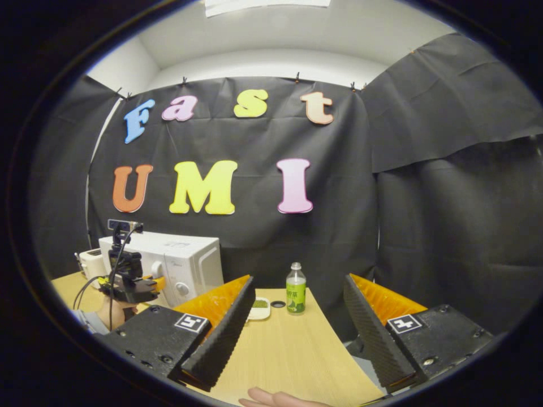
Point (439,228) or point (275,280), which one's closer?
point (439,228)
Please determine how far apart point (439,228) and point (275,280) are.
78 centimeters
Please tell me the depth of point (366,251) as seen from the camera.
85 centimeters
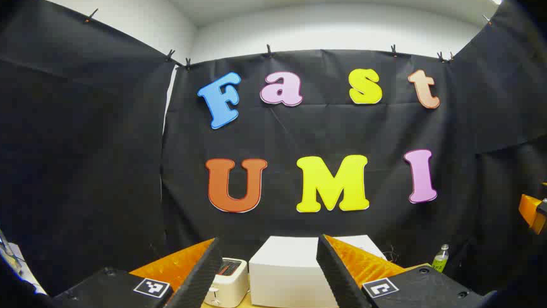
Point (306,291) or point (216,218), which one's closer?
point (306,291)
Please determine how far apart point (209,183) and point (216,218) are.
21 centimeters
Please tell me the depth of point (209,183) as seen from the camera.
99 centimeters
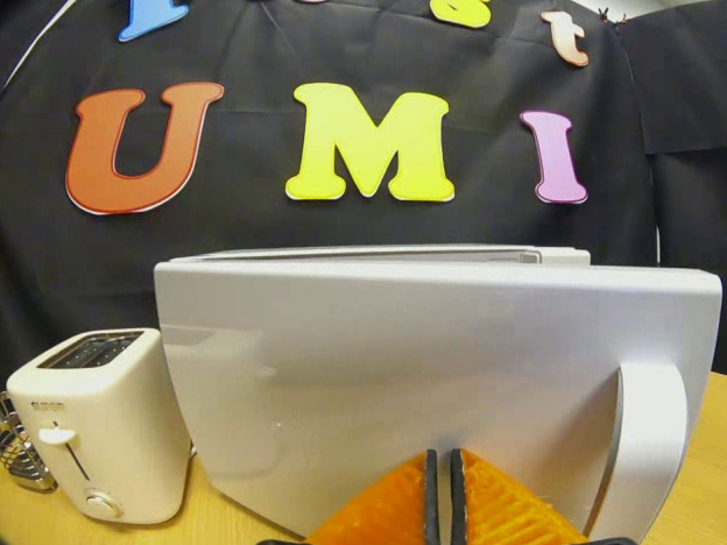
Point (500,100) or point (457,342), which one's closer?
point (457,342)
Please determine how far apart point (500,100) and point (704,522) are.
101 centimeters
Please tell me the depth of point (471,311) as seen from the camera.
13 centimeters
